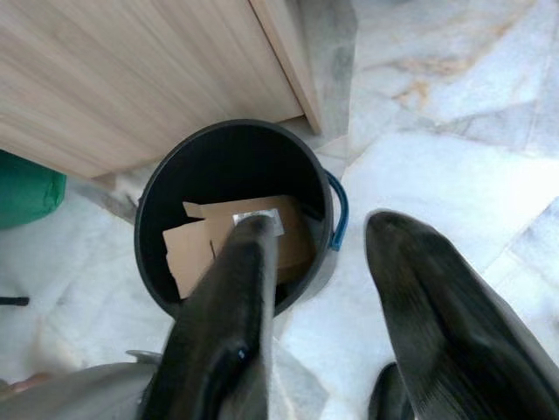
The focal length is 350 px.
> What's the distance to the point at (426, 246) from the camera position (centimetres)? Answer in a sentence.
From the lens, the point at (426, 246) is about 7.1 cm away.
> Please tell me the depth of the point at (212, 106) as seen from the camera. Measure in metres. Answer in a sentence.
Looking through the camera, the point at (212, 106) is about 0.640 m away.
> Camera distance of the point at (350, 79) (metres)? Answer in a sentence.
Along the camera's viewing axis, the point at (350, 79) is 0.766 m out.
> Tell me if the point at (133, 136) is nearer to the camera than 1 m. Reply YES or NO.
YES
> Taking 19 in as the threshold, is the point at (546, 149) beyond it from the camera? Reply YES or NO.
YES
